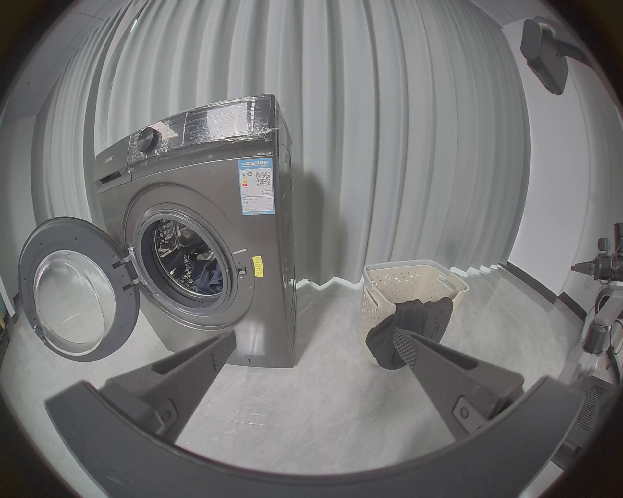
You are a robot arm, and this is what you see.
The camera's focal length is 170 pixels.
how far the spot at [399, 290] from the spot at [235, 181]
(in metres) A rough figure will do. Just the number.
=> 0.77
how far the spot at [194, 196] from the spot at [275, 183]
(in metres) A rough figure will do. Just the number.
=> 0.18
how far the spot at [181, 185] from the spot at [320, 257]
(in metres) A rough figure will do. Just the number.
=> 0.80
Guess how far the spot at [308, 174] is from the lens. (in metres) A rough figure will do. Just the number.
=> 0.85
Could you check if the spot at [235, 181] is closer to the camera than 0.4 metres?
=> Yes
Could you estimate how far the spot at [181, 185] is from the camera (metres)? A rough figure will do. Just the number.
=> 0.30
